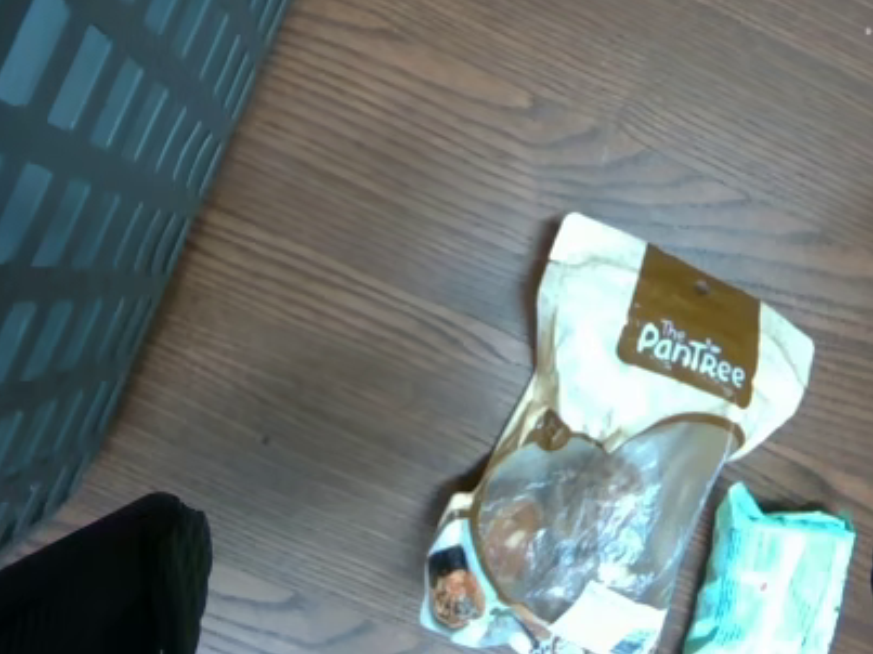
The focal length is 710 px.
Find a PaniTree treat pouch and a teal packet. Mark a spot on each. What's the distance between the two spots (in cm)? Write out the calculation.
PaniTree treat pouch: at (653, 436), depth ≈ 33.6 cm
Teal packet: at (774, 579), depth ≈ 35.5 cm
Offset in the image plane ≈ 10.1 cm
Depth offset = 35.5 - 33.6 = 1.9 cm
Distance = sqrt(offset in the image plane^2 + depth offset^2) = sqrt(10.1^2 + 1.9^2) = 10.3 cm
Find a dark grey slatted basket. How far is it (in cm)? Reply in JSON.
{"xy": [16, 178], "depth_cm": 17.2}
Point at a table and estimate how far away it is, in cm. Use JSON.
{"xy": [488, 92], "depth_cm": 37.4}
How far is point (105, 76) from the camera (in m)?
0.196
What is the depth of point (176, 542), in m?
0.092
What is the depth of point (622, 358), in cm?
33.4
